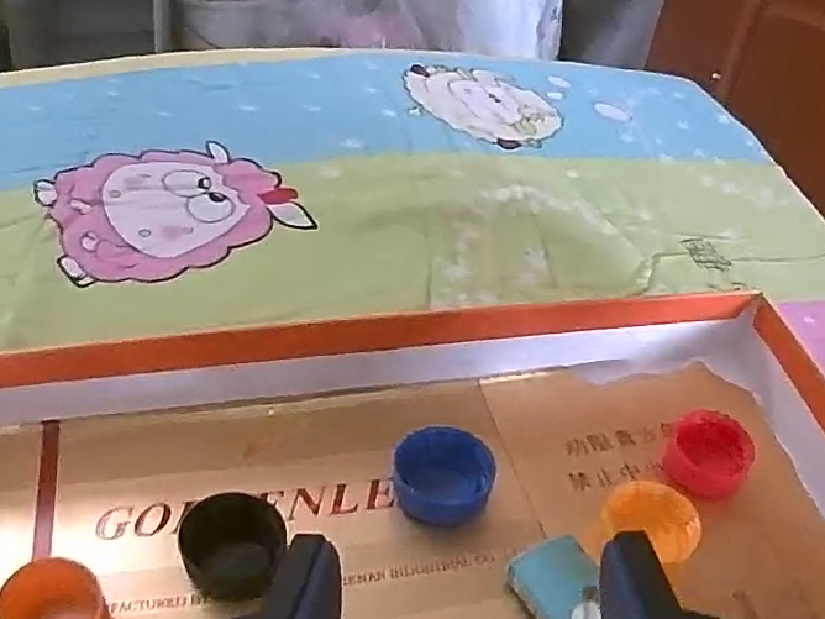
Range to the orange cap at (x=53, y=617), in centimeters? Approximately 17.1 cm.
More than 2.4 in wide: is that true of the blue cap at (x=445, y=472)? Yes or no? No.
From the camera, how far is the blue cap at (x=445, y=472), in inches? About 9.0 in.
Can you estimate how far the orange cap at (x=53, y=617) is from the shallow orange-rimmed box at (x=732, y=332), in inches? It comes to 10.0 in.
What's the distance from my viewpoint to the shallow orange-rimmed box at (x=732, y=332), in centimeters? Close to 28.6 cm.
